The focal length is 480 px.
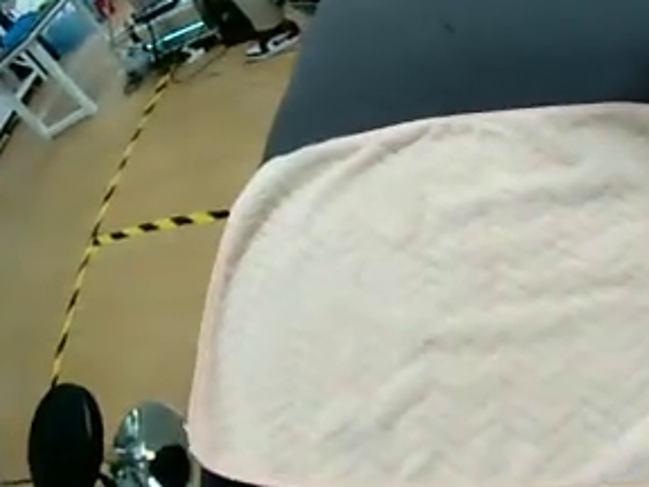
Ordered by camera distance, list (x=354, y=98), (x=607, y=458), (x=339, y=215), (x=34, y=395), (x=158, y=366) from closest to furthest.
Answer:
(x=607, y=458)
(x=339, y=215)
(x=354, y=98)
(x=158, y=366)
(x=34, y=395)

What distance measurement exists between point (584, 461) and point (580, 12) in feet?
1.651

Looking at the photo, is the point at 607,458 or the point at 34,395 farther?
the point at 34,395

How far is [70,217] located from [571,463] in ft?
7.316

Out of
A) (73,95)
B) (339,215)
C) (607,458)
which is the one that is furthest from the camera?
(73,95)

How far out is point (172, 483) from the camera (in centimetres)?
113.2

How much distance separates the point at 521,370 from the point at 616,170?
0.635 ft

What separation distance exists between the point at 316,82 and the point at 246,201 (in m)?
0.187

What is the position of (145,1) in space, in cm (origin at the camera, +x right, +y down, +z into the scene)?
(-100.5, -130.6, 219.0)

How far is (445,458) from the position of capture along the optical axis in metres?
0.284

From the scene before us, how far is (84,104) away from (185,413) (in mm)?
2023

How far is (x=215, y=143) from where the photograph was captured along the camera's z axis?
70.87 inches

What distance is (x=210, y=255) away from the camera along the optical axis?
1502 millimetres

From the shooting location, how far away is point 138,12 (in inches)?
87.99

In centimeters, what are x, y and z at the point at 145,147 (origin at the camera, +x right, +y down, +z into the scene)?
(-80.7, -44.6, 200.7)

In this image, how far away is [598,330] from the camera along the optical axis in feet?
0.943

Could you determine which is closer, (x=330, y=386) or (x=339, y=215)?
(x=330, y=386)

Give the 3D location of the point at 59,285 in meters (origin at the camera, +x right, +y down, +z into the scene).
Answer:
(-1.128, 0.113, 1.796)

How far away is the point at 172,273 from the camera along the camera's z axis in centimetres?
153.3

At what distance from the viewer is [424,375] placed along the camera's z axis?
1.045ft

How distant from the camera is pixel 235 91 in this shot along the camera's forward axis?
194.5 cm

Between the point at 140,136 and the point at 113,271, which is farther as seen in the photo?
the point at 140,136

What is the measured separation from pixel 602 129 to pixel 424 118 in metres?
0.168
